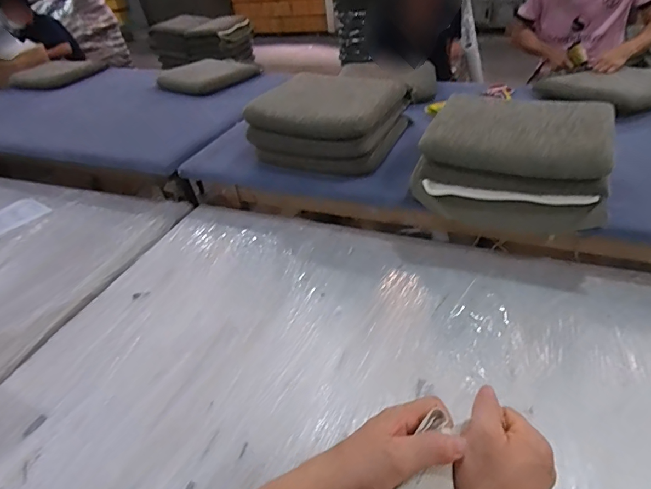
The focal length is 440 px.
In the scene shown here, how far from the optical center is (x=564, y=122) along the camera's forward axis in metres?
1.059

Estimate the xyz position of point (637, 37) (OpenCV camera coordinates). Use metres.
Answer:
(1.237, -0.823, 1.718)

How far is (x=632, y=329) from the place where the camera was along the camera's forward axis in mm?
961

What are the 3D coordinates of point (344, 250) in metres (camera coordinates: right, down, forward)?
(0.058, 0.018, 1.297)

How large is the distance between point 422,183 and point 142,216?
3.268 feet

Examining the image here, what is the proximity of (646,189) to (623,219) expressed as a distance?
163 mm

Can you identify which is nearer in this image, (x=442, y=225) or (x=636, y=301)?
(x=636, y=301)

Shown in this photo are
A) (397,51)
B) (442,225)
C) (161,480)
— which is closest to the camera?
(161,480)

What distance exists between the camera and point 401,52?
2299 millimetres

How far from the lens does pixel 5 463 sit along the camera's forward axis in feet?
2.886

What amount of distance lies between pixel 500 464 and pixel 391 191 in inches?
39.63

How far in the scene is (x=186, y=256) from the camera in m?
1.349

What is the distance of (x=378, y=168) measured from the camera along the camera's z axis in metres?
1.363

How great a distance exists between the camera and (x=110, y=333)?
1.120 m

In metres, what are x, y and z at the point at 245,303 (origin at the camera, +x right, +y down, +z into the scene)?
(-0.211, 0.156, 1.161)

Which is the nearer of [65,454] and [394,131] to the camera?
[65,454]

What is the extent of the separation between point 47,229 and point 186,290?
2.357ft

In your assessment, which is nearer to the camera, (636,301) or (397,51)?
(636,301)

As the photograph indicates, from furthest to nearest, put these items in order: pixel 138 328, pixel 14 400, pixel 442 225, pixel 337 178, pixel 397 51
pixel 397 51 → pixel 337 178 → pixel 442 225 → pixel 138 328 → pixel 14 400

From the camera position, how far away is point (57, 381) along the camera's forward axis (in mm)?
1014

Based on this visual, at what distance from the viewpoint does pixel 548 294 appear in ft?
3.494

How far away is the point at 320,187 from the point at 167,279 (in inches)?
21.80

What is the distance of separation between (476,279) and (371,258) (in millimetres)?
296
